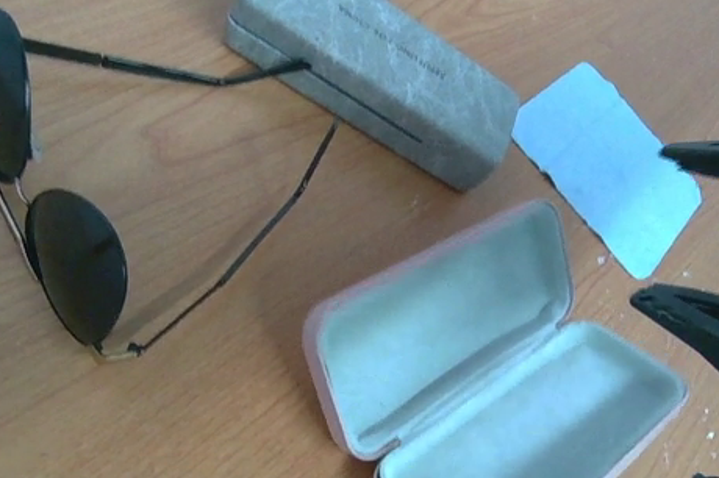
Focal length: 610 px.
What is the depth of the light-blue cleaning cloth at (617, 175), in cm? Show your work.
Real size ≈ 14.0 cm
Endpoints: (544, 90), (674, 241)
Apparent size = √((674 − 544)² + (241 − 90)²) = 199 px
Depth = focal length × real size ÷ apparent size = 610 × 14.0 ÷ 199 = 42.9 cm
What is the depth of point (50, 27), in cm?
28.0
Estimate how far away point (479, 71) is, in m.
0.35
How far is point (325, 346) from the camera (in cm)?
24.5
